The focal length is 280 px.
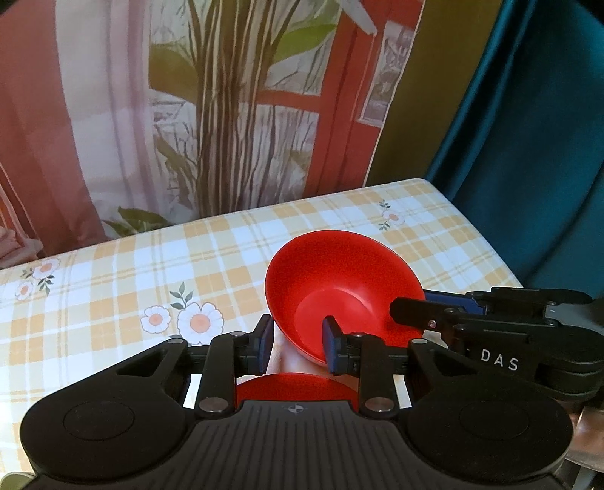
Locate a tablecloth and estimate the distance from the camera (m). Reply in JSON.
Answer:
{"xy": [290, 220], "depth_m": 0.326}

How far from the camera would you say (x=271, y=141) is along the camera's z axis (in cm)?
32.3

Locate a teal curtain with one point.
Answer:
(529, 132)

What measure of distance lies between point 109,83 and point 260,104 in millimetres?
170

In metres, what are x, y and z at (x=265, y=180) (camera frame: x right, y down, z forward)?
(-0.040, -0.098, 0.367)

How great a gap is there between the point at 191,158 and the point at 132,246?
124 millimetres

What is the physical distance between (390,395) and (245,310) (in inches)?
7.40

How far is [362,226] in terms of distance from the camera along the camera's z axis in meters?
0.34

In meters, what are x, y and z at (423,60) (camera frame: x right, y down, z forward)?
(0.184, -0.278, 0.302)

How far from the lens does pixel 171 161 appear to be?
0.979 ft

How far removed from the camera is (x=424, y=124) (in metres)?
0.45

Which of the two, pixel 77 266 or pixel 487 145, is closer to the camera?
pixel 77 266

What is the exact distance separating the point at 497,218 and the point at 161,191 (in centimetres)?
50.3

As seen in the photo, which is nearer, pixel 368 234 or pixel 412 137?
pixel 368 234

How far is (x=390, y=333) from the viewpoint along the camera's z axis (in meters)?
0.20

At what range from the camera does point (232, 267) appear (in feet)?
0.88

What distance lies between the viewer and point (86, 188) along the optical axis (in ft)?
0.89

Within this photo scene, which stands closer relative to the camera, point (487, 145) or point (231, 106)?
point (231, 106)

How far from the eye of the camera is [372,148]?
0.39m
